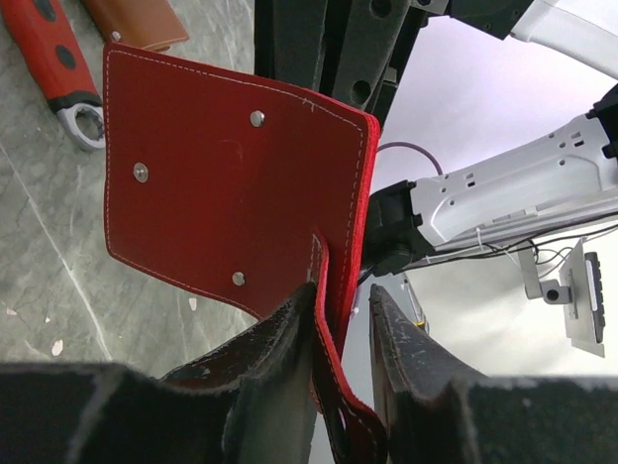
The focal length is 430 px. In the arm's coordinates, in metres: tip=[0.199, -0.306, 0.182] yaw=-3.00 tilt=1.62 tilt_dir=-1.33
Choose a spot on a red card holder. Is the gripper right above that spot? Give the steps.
Red card holder: pixel (240, 154)
Going straight down, the gripper lands at: (21, 383)
Offset right in the picture ≈ -0.046 m (as if seen from straight overhead; perspective puts the point's pixel right of the landing spot)
Offset up in the picture ≈ 0.034 m
Picture right, in the arm's axes = (cos(yaw), sin(yaw)) = (cos(-3.00), sin(-3.00)) = (-0.990, -0.141)
Picture up, in the arm's axes = (-sin(yaw), cos(yaw)) = (0.141, -0.990)
Move = offset right × picture right + offset up × picture up = -0.046 × (-0.990, -0.141) + 0.034 × (0.141, -0.990) = (0.050, -0.027) m
New position = tip + move = (0.199, -0.306) + (0.050, -0.027) = (0.249, -0.333) m
Length of the move = √(0.050² + (-0.027)²) = 0.057 m
Lined up (within 0.02 m)? 0.057 ≥ 0.02, so no
